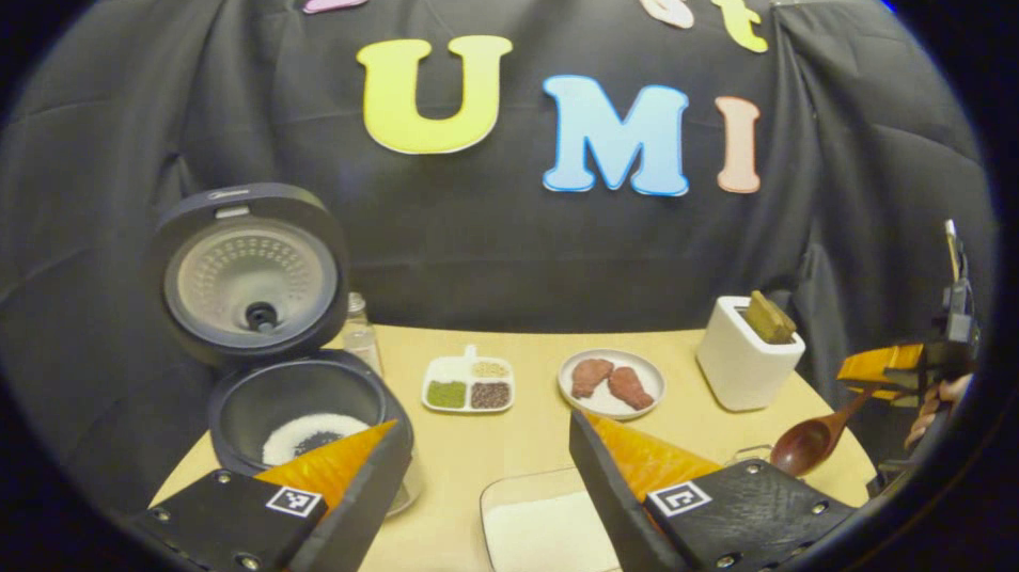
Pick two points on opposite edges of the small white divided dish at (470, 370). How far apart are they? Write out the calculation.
Real size ≈ 17.3 cm
Edges: (424, 379), (513, 379)
Size in pixels = 513 − 424 = 89 px
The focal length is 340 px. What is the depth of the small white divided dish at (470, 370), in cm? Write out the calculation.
Depth = focal length × real size ÷ size in pixels = 340 × 17.3 ÷ 89 = 66.1 cm
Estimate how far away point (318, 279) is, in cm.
40.4
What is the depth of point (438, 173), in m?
0.755
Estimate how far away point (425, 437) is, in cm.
48.2
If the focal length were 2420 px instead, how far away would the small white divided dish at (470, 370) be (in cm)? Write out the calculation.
Depth = focal length × real size ÷ size in pixels = 2420 × 17.3 ÷ 89 = 470.4 cm
